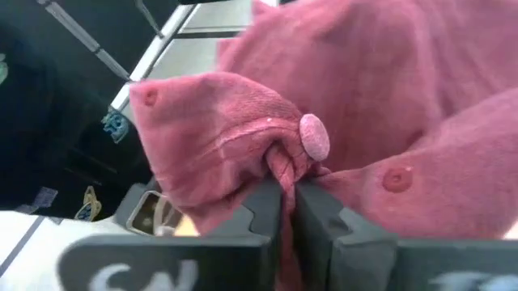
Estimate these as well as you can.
How far back from the lens is the small cloth-covered button?
Answer:
Around 10.1 cm
How long is the small cloth-covered button in reality?
Answer:
Around 1.9 cm
In this picture, how far from the camera is the maroon hat?
Answer:
Around 10.6 cm
